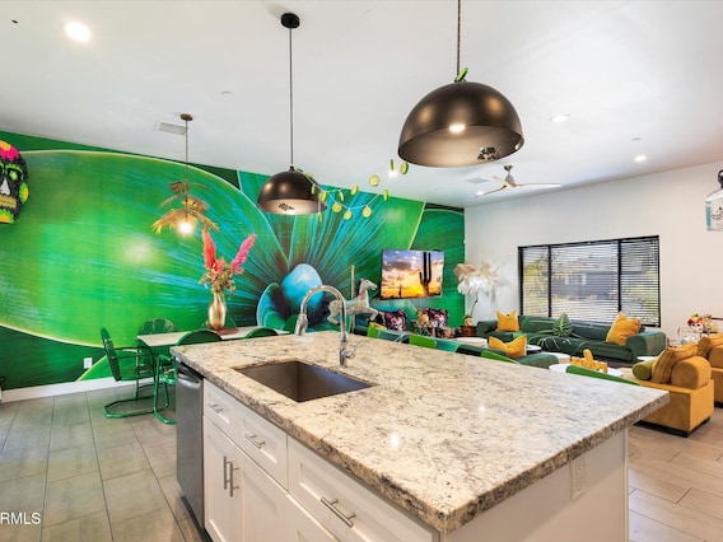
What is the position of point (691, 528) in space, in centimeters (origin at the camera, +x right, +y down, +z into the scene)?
(181, 141, 214)

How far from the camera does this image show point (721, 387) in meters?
4.04

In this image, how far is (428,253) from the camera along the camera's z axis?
775 cm

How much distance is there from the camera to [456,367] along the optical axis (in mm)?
1861

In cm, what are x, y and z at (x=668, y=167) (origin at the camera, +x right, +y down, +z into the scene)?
(445, -150, 566)

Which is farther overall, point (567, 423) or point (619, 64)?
point (619, 64)

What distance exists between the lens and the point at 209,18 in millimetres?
2358

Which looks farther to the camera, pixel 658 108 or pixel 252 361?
pixel 658 108

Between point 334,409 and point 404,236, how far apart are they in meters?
6.61

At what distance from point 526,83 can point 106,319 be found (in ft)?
16.9

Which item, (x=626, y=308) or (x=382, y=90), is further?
(x=626, y=308)

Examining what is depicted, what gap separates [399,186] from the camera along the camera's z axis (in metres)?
6.68

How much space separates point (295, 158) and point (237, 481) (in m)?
4.35

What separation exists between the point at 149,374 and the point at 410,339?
269cm

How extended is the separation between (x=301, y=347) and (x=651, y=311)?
241 inches

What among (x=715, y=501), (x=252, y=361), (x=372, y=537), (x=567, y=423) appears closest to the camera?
(x=372, y=537)

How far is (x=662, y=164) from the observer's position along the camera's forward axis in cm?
553

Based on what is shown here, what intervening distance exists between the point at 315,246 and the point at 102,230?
2993 millimetres

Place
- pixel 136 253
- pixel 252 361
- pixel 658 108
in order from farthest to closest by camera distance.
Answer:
pixel 136 253 → pixel 658 108 → pixel 252 361

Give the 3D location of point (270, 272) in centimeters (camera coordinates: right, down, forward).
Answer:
(-141, 3, 597)

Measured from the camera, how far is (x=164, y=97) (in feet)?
11.0

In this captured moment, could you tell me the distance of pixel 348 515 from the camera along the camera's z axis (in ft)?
3.05

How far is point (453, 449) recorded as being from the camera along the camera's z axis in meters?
0.95
